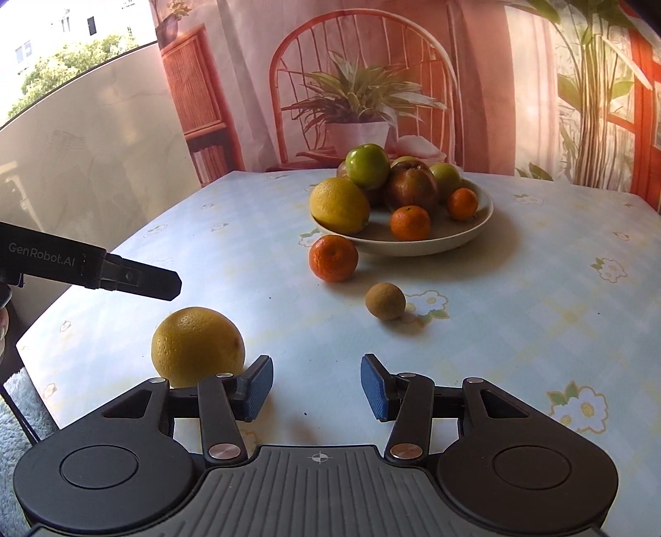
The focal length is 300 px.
Point (281, 141) is at a depth of twenty-six inches.
The photo places point (162, 139) at a depth of thirty-four inches.
The range from the camera to point (261, 319) is nine inches.
The distance from point (162, 139) to point (161, 58) is thirteen inches.
Point (258, 324) appears at a camera distance of nine inches.
